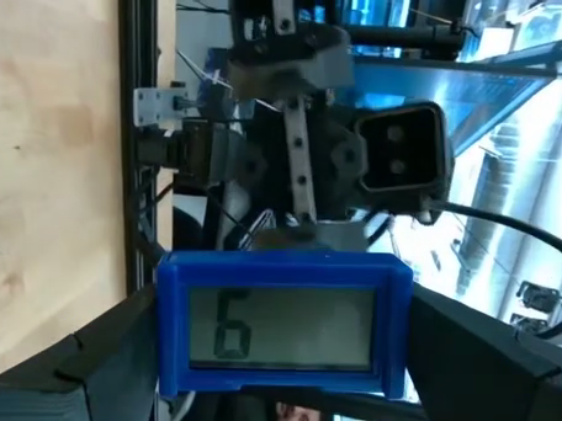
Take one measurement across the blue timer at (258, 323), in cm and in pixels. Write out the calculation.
Real size ~ 5.8 cm
Endpoints: (158, 322), (406, 325)
Size in the image = sqrt((406 - 158)**2 + (325 - 322)**2) = 248 px
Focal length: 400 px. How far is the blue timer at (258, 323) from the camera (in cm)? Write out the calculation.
Depth = focal length * real size / size in the image = 400 * 5.8 / 248 = 9.4 cm
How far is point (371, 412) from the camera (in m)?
0.601
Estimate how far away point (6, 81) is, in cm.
35.6
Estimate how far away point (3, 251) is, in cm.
38.2
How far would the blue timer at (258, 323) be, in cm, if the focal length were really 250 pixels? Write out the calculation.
Depth = focal length * real size / size in the image = 250 * 5.8 / 248 = 5.8 cm
